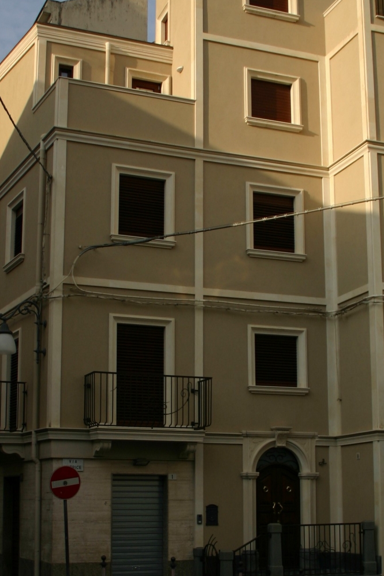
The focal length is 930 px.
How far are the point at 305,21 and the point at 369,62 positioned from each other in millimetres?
2591

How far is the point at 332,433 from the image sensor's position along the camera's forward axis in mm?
20424

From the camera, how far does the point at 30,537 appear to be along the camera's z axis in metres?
19.0

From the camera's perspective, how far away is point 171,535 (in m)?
18.5

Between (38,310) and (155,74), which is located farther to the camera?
(155,74)

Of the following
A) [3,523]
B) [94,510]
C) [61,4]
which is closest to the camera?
[94,510]

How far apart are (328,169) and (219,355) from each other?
5.30 metres

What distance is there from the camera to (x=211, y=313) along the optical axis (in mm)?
20066

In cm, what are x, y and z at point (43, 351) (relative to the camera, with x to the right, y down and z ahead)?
(-306, 131, 1915)

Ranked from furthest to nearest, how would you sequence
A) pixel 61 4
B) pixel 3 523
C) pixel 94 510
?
pixel 61 4 > pixel 3 523 > pixel 94 510

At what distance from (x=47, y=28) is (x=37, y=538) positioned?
12176 mm

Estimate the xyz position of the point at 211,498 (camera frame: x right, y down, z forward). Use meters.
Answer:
(0.41, 4.40, 19.05)

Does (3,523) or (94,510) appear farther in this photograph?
(3,523)

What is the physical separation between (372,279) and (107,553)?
794 centimetres

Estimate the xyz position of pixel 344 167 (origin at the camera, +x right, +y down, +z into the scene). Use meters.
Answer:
(3.47, -2.74, 21.30)

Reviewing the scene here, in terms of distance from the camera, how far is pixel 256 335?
67.3ft

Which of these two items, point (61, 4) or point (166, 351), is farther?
point (61, 4)

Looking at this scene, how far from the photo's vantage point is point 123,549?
721 inches

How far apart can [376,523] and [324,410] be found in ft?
10.1

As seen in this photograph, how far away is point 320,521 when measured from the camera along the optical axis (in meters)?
20.0

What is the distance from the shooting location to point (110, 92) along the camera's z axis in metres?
20.1

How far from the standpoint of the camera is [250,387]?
20.0 m

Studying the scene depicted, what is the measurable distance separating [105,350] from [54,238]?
8.15 ft
